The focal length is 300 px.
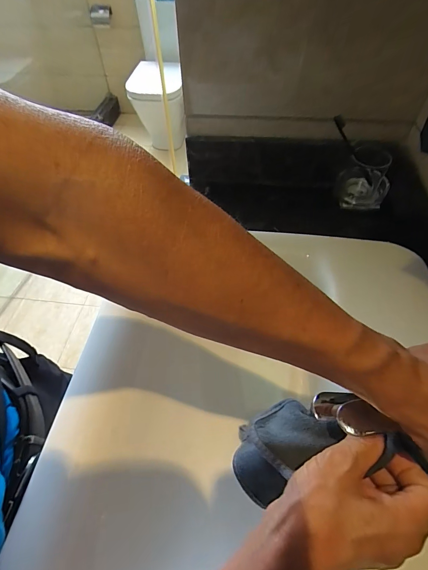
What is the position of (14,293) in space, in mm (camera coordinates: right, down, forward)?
(-959, 41, 1466)

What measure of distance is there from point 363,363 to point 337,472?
0.280 feet

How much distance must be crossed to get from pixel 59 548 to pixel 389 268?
0.478 m

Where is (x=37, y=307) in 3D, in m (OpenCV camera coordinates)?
(-0.812, 0.101, 1.397)

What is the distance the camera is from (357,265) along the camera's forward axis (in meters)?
0.426

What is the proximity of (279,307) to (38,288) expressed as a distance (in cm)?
162.8

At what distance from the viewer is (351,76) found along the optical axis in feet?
1.681

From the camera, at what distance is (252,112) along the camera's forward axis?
0.610 meters

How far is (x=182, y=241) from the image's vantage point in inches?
5.29

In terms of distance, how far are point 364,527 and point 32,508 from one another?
0.936 ft

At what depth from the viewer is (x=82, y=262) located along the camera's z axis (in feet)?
0.443

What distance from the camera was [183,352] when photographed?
1.501 feet

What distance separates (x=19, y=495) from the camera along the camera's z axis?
28.3cm

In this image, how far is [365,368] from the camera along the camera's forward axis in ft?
0.537

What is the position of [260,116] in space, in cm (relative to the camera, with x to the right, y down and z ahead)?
(9.4, -33.8, 61.2)

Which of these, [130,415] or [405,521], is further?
[130,415]

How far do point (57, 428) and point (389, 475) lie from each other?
310 mm

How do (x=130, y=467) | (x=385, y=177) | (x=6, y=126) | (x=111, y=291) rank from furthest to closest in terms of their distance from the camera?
(x=385, y=177) → (x=130, y=467) → (x=111, y=291) → (x=6, y=126)

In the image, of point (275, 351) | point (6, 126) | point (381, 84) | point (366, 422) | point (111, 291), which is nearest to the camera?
point (6, 126)

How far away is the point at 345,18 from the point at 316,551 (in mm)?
651

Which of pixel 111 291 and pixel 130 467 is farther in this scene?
pixel 130 467

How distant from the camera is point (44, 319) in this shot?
1360 mm
